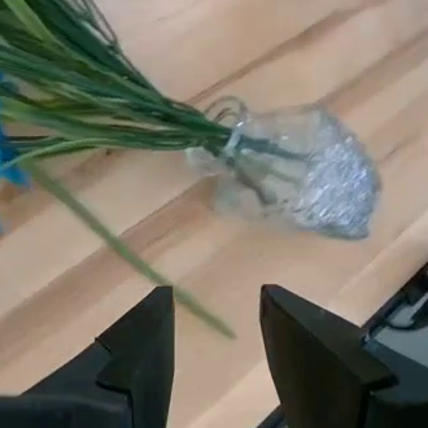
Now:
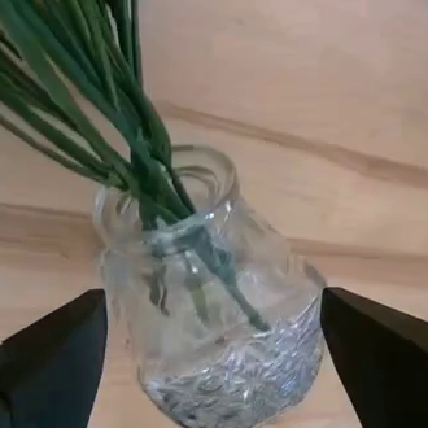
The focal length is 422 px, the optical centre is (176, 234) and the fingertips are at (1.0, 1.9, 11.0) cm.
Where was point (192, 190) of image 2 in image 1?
[227, 122]
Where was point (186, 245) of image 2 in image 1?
[240, 149]
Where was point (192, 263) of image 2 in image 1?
[251, 155]
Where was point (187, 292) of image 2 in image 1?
[267, 174]
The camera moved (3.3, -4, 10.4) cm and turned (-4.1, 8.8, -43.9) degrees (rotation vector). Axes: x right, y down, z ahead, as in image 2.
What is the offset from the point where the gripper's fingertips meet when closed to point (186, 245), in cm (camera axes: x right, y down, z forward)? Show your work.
In image 1: (240, 149)
Lens distortion: small
With the camera's turn undone = (240, 149) rotated by (4.1, -8.8, 43.9) degrees = (233, 167)
Disparity in y = 167 - 245 = -78 px
Pixels from centre = 167 - 234 = -67 px
Depth = (focal length · move down - pixels from centre · move ahead) / disparity = (422 · (-4) - (-67) · 10.4) / (-78) = (-1688 - (-696.8)) / (-78) = -991.2 / (-78) = 12.7 cm
Right of the camera = (x - centre x) · depth / focal length = (186 - 176) · 12.7 / 422 = 0.3 cm
Down from the camera = (y - centre y) · depth / focal length = (245 - 234) · 12.7 / 422 = 0.3 cm
Offset = (right, down, depth) - fingertips = (0.3, 0.3, 12.7) - (1.0, 1.9, 11.0) = (-0.7, -1.6, 1.7) cm
Is that point where the fingertips would close? no
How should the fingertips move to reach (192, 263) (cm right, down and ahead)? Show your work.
In image 1: (251, 155)
Lens distortion: small
With the camera's turn undone = (251, 155) rotated by (4.1, -8.8, 43.9) degrees = (236, 179)
Disparity in y = 179 - 263 = -84 px
Pixels from centre = 179 - 234 = -55 px
Depth = (focal length · move down - pixels from centre · move ahead) / disparity = (422 · (-4) - (-55) · 10.4) / (-84) = (-1688 - (-572)) / (-84) = -1116 / (-84) = 13.3 cm
Right of the camera = (x - centre x) · depth / focal length = (192 - 176) · 13.3 / 422 = 0.5 cm
Down from the camera = (y - centre y) · depth / focal length = (263 - 234) · 13.3 / 422 = 0.9 cm
Offset = (right, down, depth) - fingertips = (0.5, 0.9, 13.3) - (1.0, 1.9, 11.0) = (-0.5, -1.0, 2.3) cm
Is that point where the fingertips would close? no
